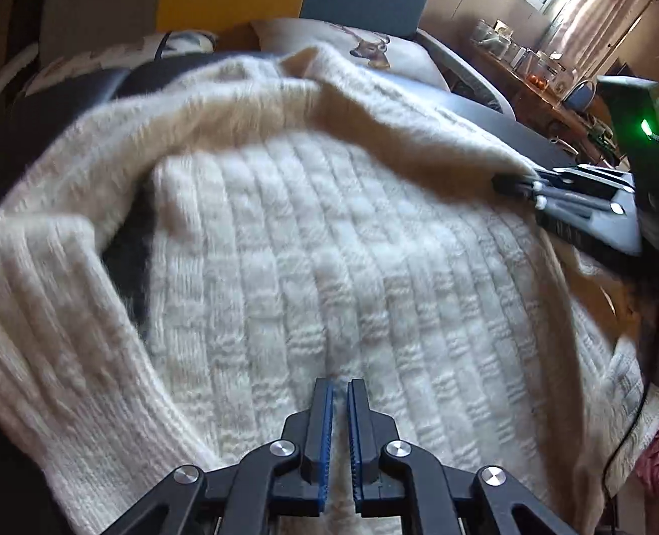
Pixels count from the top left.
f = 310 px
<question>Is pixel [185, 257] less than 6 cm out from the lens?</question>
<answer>Nope</answer>
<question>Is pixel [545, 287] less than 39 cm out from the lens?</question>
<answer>Yep</answer>
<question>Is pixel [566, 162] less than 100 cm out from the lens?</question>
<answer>Yep</answer>
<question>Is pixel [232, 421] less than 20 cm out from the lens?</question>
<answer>Yep</answer>
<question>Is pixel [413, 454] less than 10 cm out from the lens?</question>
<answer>Yep</answer>
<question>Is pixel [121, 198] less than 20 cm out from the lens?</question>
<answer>Yep</answer>
